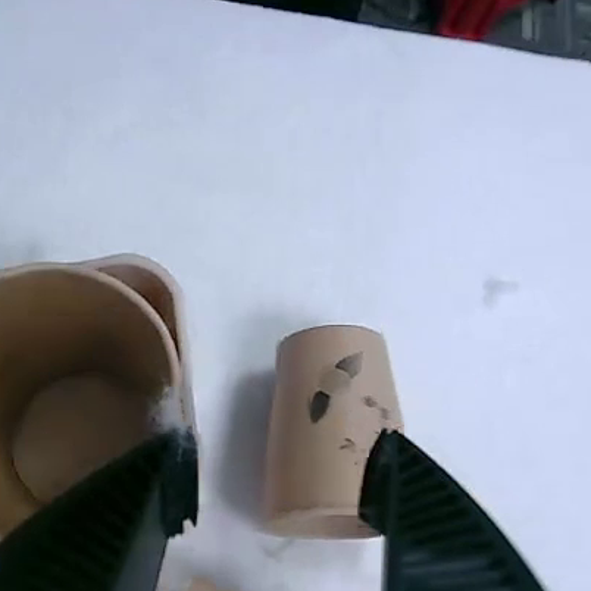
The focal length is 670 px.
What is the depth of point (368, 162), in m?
0.381
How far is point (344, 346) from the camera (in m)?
0.287
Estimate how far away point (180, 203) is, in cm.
36.8
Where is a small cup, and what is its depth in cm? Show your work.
Position in the image: (335, 390)
Endpoints: (324, 536), (345, 327)
Apparent span = sqrt((345 - 324)^2 + (536 - 327)^2) = 210 px
True span: about 8.9 cm
Distance = focal length * true span / apparent span = 670 * 8.9 / 210 = 28.4 cm
